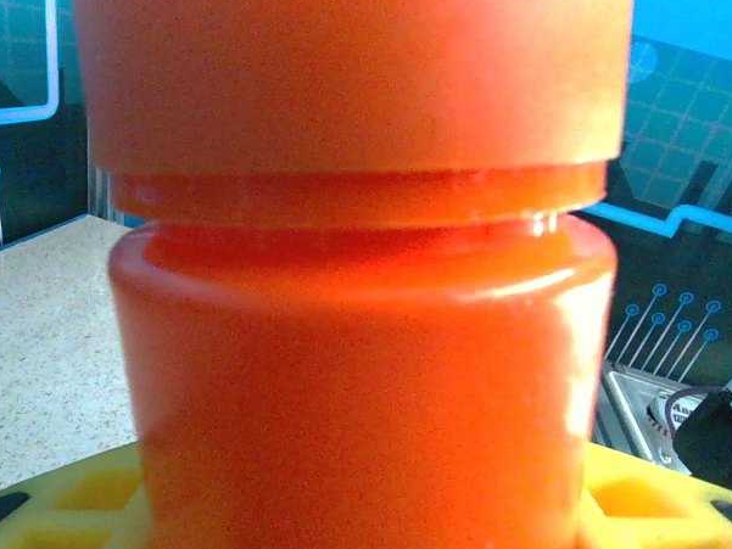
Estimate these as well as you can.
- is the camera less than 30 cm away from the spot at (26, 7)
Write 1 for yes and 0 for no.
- 0
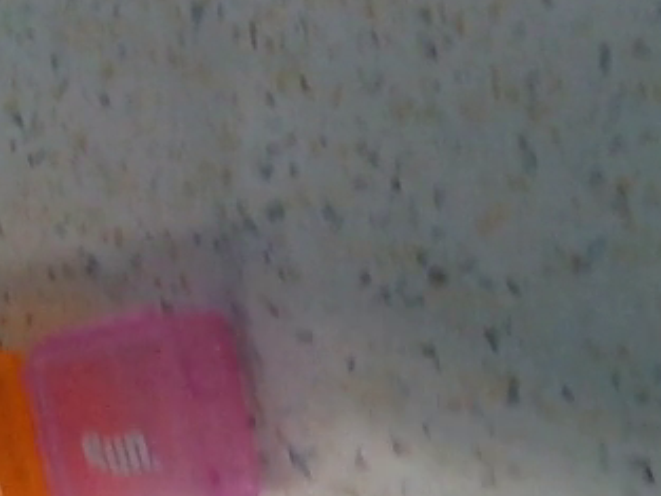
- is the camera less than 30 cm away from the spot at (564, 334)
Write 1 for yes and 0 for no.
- 1
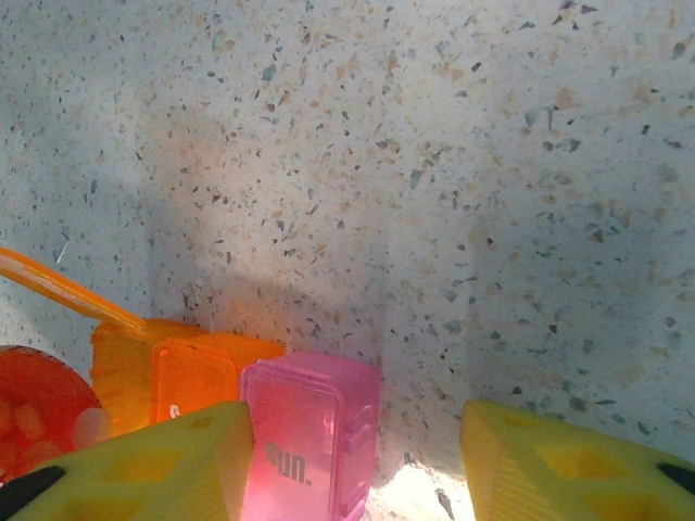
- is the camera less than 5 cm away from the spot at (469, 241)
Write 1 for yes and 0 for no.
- 0
